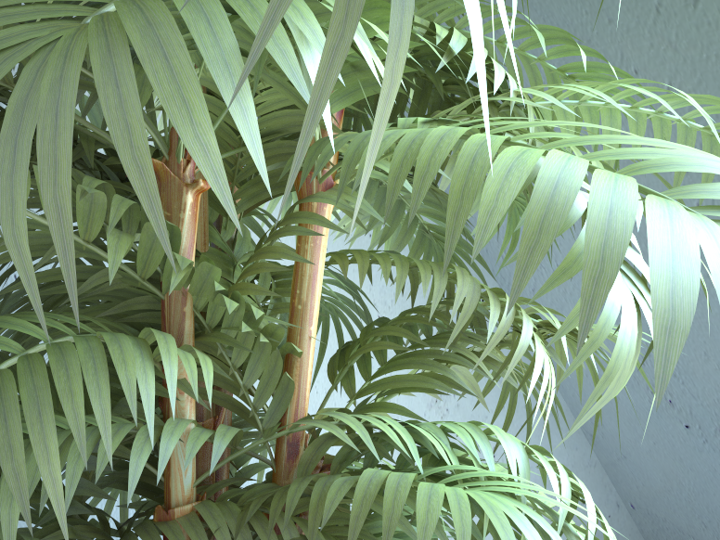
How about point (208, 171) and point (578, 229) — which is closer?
point (208, 171)

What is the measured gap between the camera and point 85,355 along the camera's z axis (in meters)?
0.48

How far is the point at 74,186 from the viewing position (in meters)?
0.53

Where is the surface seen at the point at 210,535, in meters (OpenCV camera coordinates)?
(-0.11, 0.20, 0.61)

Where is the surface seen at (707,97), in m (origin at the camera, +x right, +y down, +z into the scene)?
(0.29, -0.14, 0.69)

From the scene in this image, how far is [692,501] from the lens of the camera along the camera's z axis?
6.62ft

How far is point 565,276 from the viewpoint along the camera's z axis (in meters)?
0.42

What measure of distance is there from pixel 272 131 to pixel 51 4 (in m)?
0.37

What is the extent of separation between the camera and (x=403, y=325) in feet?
2.66

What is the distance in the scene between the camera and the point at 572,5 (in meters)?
1.36

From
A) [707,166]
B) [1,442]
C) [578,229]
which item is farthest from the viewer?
[578,229]

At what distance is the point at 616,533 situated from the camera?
2.30 meters

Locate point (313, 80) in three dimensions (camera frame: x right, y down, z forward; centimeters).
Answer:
(-2, -8, 35)

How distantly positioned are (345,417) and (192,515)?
14cm

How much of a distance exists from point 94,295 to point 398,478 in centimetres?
30

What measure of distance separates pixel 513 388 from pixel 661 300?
0.69 meters

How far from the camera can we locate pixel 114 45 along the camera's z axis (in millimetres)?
266

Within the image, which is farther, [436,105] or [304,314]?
[436,105]

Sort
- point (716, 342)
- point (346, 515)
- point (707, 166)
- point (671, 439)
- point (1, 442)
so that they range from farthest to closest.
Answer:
point (671, 439) > point (716, 342) > point (346, 515) > point (1, 442) > point (707, 166)

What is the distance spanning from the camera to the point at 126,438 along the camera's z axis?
71cm

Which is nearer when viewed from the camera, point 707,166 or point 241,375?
point 707,166

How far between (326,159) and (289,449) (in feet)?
0.94

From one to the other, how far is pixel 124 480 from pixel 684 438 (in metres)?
1.48
